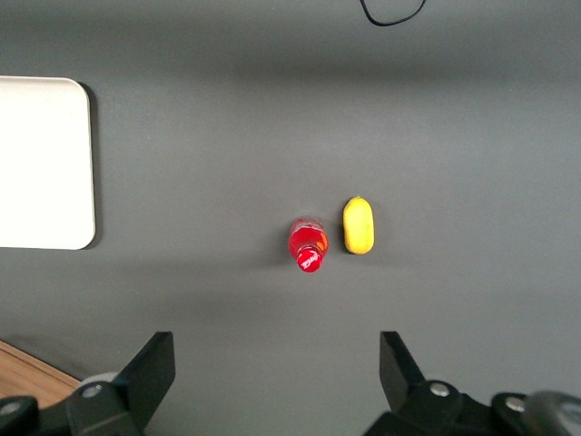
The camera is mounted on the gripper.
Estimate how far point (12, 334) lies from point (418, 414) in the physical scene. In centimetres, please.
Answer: 73.5 centimetres.
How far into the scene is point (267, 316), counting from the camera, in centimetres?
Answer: 58.5 centimetres.
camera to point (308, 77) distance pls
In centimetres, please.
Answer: 53.4 centimetres.
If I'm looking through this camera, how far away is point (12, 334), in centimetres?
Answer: 59.1 centimetres.
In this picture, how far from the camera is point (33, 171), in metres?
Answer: 0.554 metres.
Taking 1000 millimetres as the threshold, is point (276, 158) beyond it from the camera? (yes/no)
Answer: No.
